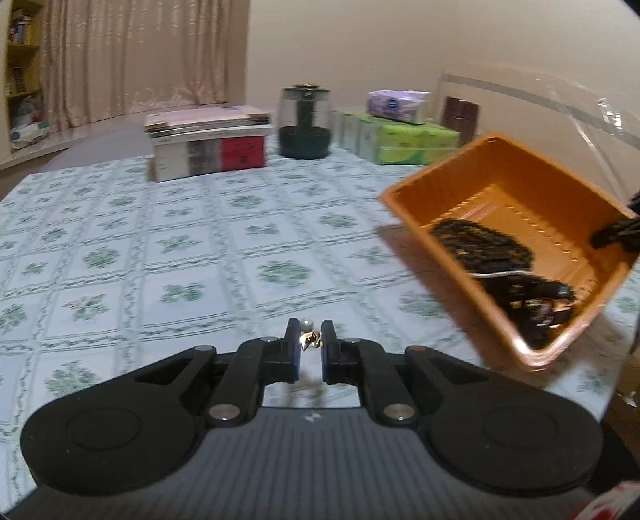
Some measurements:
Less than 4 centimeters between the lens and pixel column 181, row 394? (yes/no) no
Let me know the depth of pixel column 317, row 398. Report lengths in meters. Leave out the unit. 0.17
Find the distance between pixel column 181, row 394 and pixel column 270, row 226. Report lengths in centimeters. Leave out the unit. 29
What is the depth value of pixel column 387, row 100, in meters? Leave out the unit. 0.62
